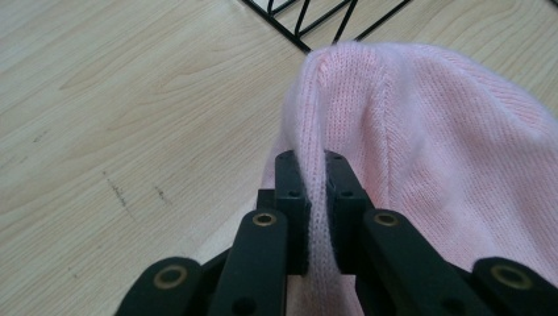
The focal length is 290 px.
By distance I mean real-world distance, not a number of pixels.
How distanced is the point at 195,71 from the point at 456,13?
20.3cm

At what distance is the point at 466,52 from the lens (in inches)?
8.01

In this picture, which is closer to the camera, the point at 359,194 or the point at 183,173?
the point at 359,194

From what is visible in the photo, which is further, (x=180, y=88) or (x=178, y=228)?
(x=180, y=88)

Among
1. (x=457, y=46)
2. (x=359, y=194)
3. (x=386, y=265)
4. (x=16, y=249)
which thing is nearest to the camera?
(x=386, y=265)

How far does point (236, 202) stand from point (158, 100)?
0.305 feet

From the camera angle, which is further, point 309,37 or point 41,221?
point 309,37

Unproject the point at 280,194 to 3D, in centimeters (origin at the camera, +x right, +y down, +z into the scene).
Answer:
(0.1, 1.0, 8.0)

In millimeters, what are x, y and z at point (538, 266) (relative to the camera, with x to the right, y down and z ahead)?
(128, 54, 140)

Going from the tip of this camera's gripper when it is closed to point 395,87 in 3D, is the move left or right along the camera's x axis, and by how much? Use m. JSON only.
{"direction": "right", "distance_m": 0.046}

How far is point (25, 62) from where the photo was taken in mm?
217

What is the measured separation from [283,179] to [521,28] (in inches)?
9.41

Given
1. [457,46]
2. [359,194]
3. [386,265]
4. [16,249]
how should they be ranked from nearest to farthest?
[386,265], [359,194], [16,249], [457,46]

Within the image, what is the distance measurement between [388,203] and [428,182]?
0.028 metres

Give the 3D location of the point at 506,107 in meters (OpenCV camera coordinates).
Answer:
(0.116, -0.026, 0.144)

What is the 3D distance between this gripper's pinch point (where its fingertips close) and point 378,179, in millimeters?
54

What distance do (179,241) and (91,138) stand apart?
0.314 feet

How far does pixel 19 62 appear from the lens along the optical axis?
217 mm

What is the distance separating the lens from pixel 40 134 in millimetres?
193

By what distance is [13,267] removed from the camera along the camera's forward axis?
0.530ft

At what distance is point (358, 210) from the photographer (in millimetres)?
78

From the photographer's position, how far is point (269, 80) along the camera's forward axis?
0.201m

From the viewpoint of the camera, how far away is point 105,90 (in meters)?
0.204

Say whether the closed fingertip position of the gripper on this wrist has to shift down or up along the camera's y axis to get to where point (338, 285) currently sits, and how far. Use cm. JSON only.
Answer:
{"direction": "down", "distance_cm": 3.1}

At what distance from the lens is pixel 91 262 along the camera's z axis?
0.528 ft

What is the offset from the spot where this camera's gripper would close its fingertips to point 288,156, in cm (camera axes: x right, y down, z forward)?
(-0.7, -0.7, -0.6)

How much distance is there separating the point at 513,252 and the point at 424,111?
0.085 metres
